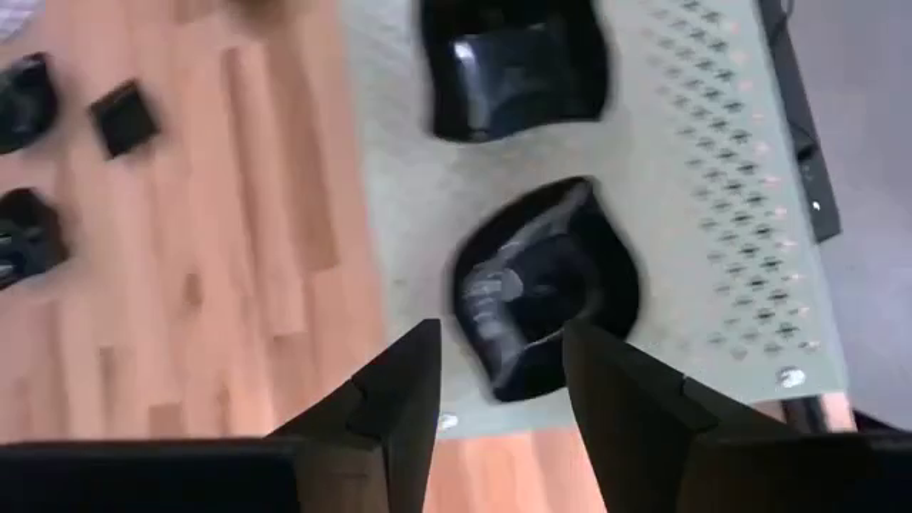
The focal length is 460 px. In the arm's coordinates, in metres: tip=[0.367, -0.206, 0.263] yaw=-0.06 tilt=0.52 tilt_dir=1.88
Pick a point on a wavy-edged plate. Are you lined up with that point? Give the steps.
Wavy-edged plate: at (549, 285)
Spot straight below the gripper: (536, 324)
Offset right in the picture ≈ 0.007 m
Offset up in the picture ≈ 0.018 m
Picture right, in the arm's axes = (cos(yaw), sin(yaw)) = (cos(-0.06), sin(-0.06)) = (0.998, -0.060)
Picture up, in the arm's axes = (-sin(yaw), cos(yaw)) = (0.060, 0.998)
Move = offset right · picture right + offset up · picture up = 0.007 · (0.998, -0.060) + 0.018 · (0.060, 0.998) = (0.008, 0.018) m
Goal = tip + move = (0.367, -0.206) + (0.008, 0.018) = (0.375, -0.188) m
Length of the move = √(0.008² + 0.018²) = 0.01970 m
Lined up (within 0.02 m)? 0.01970 < 0.02, so yes
